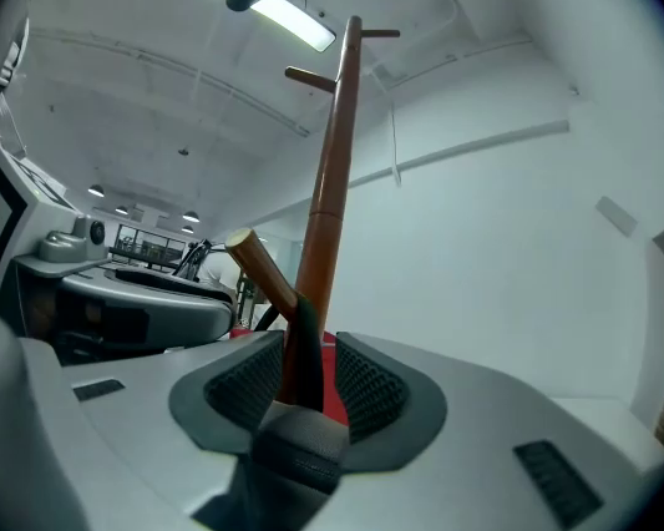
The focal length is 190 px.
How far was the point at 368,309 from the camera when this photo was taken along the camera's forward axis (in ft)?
4.601

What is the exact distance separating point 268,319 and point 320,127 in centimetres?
292.7

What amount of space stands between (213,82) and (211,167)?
95.51 inches

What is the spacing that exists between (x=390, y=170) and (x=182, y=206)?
6193mm

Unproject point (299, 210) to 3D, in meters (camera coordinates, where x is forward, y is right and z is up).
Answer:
(2.480, -0.437, 0.759)

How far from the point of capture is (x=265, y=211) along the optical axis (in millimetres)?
2859

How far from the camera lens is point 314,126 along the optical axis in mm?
2288

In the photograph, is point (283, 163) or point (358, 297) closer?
point (358, 297)

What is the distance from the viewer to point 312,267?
0.514 ft

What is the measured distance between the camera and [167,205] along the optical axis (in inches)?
173.75

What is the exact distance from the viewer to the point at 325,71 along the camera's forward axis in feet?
4.828

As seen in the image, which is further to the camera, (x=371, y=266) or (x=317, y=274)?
(x=371, y=266)

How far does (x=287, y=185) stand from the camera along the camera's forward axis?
2535 mm

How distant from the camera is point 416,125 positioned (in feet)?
3.936

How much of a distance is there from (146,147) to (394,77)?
4.811m

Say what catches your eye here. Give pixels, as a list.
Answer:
- strap (305,359)

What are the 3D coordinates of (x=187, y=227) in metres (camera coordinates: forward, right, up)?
(4.838, -4.516, 1.122)

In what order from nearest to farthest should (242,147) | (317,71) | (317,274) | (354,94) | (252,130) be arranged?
(317,274)
(354,94)
(317,71)
(252,130)
(242,147)
